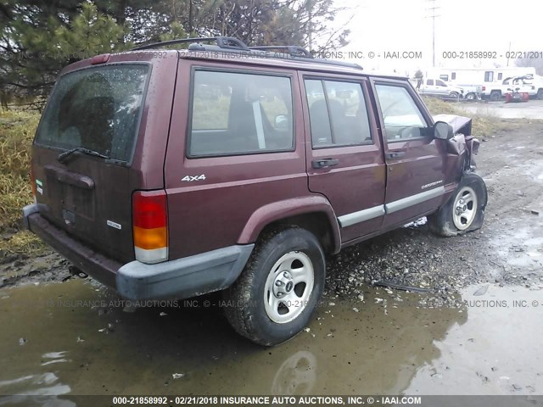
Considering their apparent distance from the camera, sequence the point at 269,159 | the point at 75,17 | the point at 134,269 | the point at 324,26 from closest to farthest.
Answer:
the point at 134,269, the point at 269,159, the point at 75,17, the point at 324,26

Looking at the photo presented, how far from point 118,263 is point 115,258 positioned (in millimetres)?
41

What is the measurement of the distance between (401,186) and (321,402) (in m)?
2.07

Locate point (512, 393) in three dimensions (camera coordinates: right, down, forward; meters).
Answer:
(1.43, 1.13, 2.44)

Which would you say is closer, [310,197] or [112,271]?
[112,271]

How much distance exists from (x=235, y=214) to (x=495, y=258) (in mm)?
3126

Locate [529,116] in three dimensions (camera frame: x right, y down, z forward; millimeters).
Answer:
(11028, -3712, 17500)

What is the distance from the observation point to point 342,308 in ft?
11.1

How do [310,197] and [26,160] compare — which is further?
[26,160]

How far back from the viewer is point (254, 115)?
2686 mm

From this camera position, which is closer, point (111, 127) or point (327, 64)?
point (111, 127)

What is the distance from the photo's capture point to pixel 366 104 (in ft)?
11.3

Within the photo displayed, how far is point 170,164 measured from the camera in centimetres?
220

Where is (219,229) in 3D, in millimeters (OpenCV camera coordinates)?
(-308, 153, 2416)

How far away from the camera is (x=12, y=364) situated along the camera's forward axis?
8.81 feet

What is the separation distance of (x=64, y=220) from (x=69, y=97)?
86 centimetres

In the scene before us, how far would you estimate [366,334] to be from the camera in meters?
3.03

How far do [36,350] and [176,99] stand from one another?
2.01 meters

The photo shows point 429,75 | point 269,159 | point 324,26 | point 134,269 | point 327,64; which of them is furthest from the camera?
point 429,75

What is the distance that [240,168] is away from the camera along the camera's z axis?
8.15 ft

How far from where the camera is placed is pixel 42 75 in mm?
5164

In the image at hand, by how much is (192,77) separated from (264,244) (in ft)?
3.71

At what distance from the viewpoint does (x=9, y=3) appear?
15.0 feet
